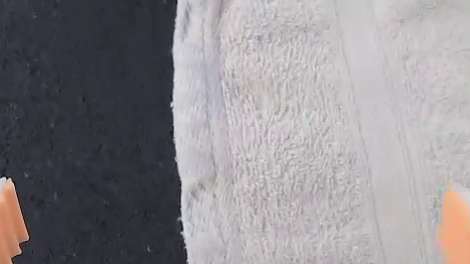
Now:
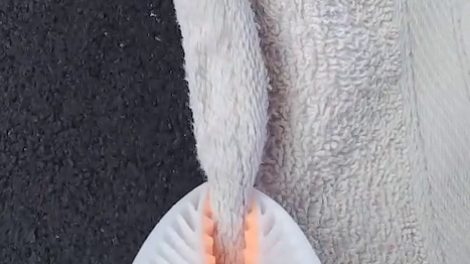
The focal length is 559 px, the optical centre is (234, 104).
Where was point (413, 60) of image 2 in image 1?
[315, 23]
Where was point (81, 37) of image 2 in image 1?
[121, 0]
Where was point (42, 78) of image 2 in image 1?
[97, 20]
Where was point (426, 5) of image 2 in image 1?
out of view
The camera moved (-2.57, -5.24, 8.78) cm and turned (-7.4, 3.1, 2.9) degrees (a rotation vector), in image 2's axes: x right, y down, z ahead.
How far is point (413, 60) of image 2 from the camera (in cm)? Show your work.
In image 1: (315, 23)
Lens distortion: too large to triangulate
Depth ≈ 13.1 cm
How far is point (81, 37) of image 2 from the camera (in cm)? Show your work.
In image 1: (121, 0)
Lens distortion: too large to triangulate
Depth ≈ 12.3 cm
